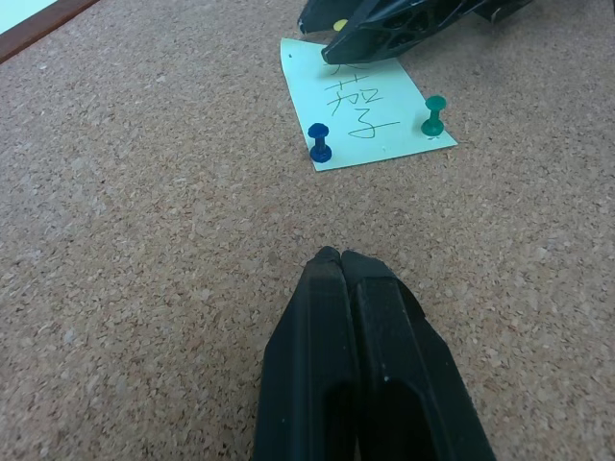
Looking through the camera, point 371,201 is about 12.4cm away.
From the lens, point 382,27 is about 14.6cm away.
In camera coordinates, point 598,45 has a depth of 17.0cm.
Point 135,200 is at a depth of 12.7cm.
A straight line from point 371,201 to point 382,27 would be 7.4cm long.
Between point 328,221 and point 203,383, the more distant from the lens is point 328,221.
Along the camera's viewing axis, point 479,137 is 13.9cm out.
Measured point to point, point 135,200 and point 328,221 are 6.5cm apart.
